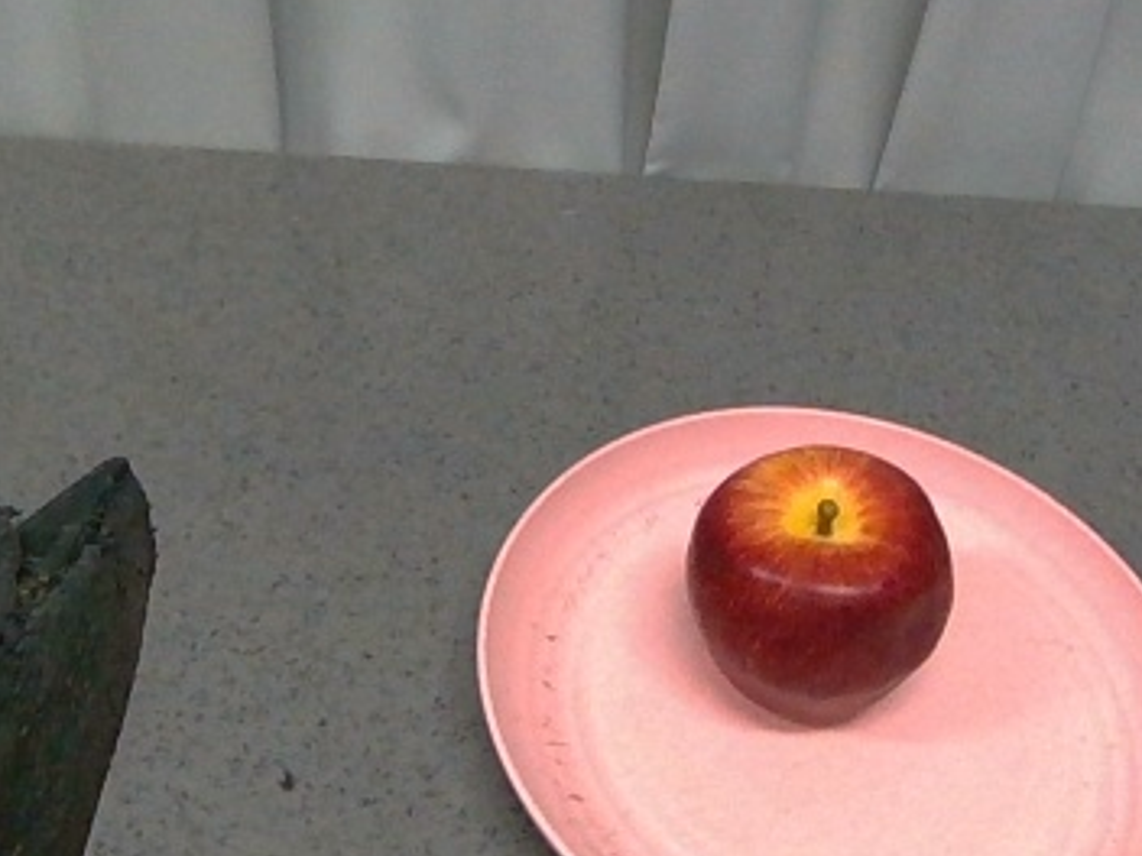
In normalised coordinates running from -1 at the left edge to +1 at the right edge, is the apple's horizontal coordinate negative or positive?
Positive
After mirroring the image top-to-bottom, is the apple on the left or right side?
Right
